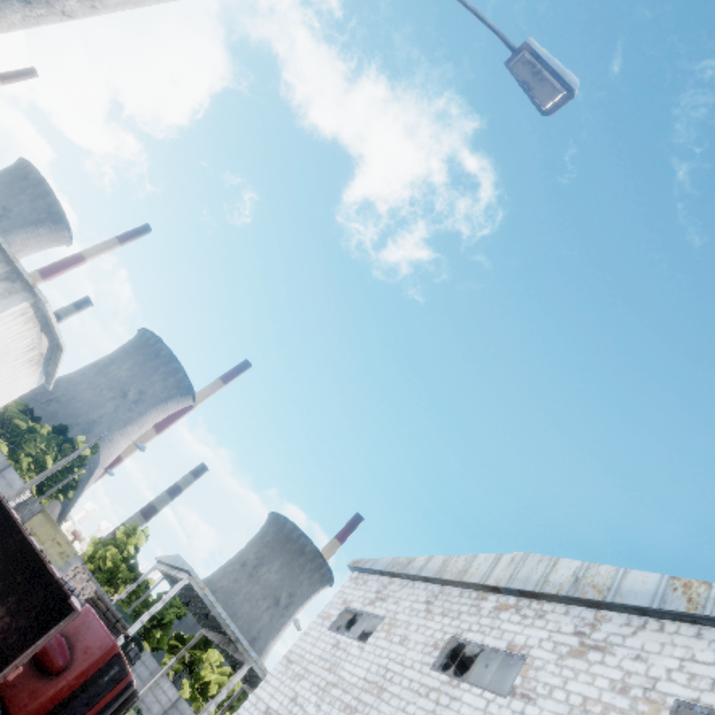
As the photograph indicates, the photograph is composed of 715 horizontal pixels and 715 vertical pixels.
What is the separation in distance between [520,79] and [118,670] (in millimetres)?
18780

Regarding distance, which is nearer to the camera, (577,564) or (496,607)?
(577,564)

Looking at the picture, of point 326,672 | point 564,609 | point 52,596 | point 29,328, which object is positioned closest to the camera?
point 564,609

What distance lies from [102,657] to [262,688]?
6305 millimetres

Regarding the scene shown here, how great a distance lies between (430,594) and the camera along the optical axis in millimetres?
17650

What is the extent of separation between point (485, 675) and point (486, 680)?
234 mm

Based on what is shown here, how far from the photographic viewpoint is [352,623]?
21.9 m

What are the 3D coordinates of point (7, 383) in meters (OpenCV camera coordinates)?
(-20.39, 1.29, 30.27)

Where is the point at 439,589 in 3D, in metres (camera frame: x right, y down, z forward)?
(2.65, 7.33, 17.52)

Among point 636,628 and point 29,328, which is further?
point 29,328

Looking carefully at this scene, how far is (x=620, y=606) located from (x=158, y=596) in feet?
203

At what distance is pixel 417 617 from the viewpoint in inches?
672

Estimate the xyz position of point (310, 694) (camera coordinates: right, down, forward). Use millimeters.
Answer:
(-1468, 10389, 17352)

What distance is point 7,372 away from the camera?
2840 cm

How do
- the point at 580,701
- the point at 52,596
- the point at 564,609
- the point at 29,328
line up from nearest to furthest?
1. the point at 580,701
2. the point at 564,609
3. the point at 52,596
4. the point at 29,328

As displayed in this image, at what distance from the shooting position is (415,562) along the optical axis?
19.4 meters

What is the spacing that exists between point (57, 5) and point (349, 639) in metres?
19.4

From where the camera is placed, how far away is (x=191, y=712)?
57.4 meters

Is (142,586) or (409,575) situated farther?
(142,586)

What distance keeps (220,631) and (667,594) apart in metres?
39.7

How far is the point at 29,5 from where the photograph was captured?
300 centimetres

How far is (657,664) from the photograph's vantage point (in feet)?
34.9

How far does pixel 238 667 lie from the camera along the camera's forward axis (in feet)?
152
